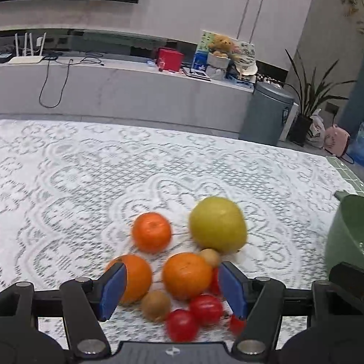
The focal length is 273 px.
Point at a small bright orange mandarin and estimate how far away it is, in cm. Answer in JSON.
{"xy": [152, 231], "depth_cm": 27.9}
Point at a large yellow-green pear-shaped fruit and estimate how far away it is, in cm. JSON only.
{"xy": [217, 224], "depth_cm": 28.3}
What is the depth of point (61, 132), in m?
0.467
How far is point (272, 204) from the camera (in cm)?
42.8
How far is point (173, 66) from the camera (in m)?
1.519
